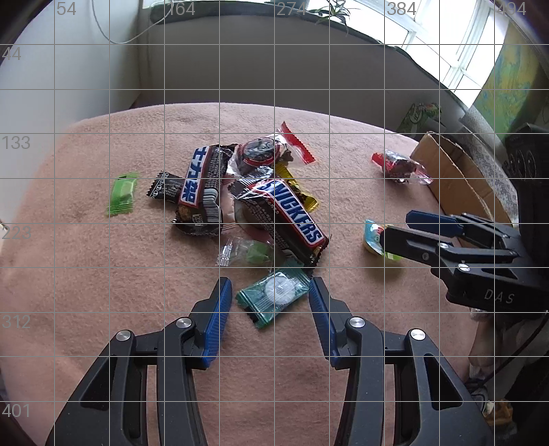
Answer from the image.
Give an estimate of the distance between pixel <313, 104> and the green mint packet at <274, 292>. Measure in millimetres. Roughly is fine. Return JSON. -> {"estimate_mm": 764}
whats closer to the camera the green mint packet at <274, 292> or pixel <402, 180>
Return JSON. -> {"estimate": "green mint packet at <274, 292>"}
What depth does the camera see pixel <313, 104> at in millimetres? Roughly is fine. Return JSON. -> {"estimate_mm": 681}
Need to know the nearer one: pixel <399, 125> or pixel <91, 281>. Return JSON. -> {"estimate": "pixel <91, 281>"}
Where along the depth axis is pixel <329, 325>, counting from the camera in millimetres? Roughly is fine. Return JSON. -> {"estimate_mm": 77}
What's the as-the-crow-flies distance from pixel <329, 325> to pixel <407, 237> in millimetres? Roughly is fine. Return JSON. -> {"estimate_mm": 84}
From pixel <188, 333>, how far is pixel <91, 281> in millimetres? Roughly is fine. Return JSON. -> {"estimate_mm": 96}
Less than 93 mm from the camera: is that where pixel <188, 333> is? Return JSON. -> {"estimate": true}
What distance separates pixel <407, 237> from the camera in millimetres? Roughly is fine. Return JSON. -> {"estimate_mm": 118}
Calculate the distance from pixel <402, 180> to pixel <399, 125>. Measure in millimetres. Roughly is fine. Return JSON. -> {"estimate_mm": 861}
